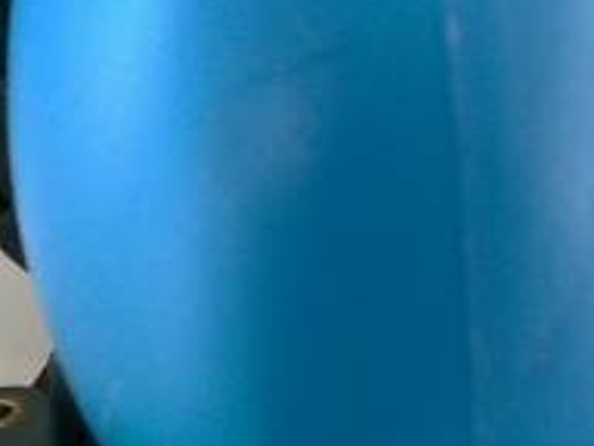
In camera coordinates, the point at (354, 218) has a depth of 4.9 cm.
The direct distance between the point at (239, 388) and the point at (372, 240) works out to 1.6 cm.
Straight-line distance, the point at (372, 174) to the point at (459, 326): 1.3 cm.
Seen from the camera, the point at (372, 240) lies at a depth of 4.9 cm.
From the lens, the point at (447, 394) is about 5.1 cm away.
